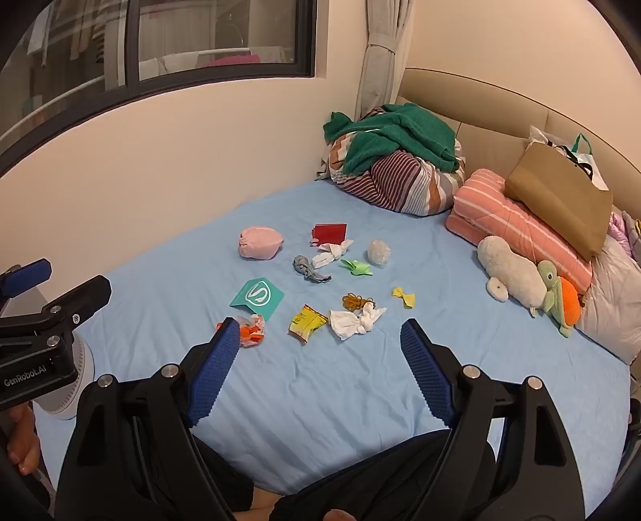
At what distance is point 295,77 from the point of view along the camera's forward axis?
30.56 inches

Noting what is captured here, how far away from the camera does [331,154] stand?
3.331 ft

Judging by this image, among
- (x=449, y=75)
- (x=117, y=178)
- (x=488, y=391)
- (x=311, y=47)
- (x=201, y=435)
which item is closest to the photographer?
(x=488, y=391)

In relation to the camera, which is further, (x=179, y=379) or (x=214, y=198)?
(x=214, y=198)

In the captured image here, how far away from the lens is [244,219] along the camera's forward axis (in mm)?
835

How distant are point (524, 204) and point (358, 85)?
3.021ft

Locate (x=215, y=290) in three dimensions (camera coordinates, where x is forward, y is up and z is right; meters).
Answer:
(0.574, -0.080, -0.262)

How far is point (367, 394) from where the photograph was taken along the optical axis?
392mm

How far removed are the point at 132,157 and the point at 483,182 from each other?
3.744ft

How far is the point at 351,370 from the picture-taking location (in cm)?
43.1

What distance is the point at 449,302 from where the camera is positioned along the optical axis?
559 millimetres

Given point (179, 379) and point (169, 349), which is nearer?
point (179, 379)

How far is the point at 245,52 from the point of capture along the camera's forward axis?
26.76 inches

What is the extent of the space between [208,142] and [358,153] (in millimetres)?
548

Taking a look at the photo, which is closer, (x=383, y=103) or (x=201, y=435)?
(x=201, y=435)

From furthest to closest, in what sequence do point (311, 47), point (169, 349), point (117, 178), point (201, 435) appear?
point (311, 47) > point (117, 178) > point (169, 349) > point (201, 435)

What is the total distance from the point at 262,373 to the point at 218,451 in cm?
17.7

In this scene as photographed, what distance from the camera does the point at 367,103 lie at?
102.4 centimetres

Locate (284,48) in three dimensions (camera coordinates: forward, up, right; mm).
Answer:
(771, 904, -156)

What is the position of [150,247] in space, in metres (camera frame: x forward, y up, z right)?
(0.705, 0.035, -0.585)

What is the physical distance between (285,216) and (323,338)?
49.3 centimetres

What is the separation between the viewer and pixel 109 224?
21.94 inches

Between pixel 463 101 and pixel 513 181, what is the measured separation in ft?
2.03
